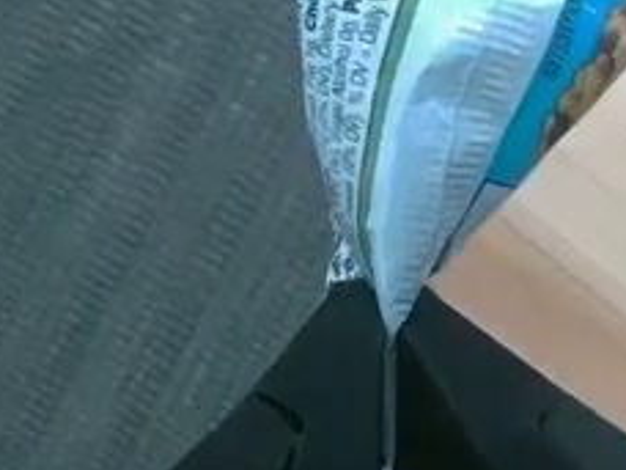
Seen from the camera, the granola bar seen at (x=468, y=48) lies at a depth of 10 cm.
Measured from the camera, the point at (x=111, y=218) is 36 cm away.
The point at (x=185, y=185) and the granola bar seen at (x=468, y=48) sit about 26 cm from each other.
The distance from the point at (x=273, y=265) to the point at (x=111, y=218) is 7 cm.
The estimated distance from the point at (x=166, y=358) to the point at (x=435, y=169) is 28 cm.
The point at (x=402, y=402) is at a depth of 9 cm.
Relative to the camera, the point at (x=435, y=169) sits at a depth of 10 cm.
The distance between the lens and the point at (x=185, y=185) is 35 cm.
